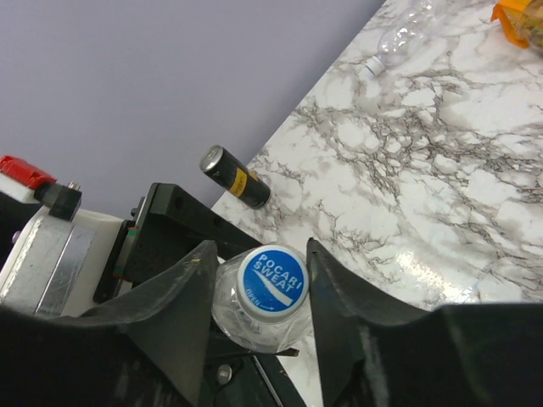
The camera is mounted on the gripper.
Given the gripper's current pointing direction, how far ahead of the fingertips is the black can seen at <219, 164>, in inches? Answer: 13
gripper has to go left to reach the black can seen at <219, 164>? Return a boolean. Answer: true
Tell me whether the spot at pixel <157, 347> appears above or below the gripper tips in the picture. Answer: below
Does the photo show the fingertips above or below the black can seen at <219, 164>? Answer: below
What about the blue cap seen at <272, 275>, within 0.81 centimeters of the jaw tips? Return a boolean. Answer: false
